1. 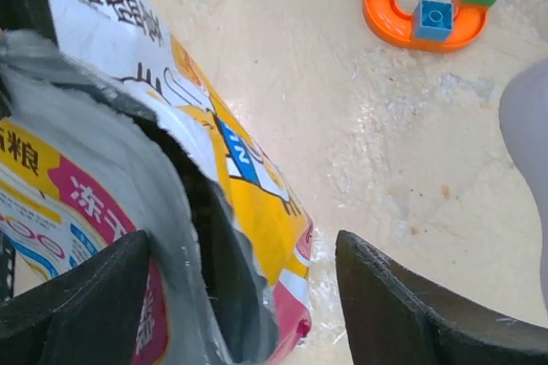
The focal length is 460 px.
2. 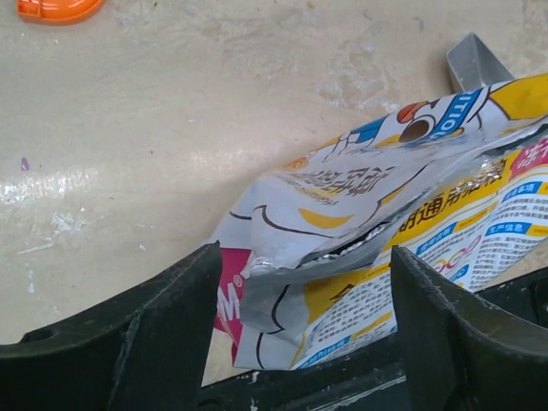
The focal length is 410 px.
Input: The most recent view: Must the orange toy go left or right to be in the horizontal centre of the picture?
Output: right
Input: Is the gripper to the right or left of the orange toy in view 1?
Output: left
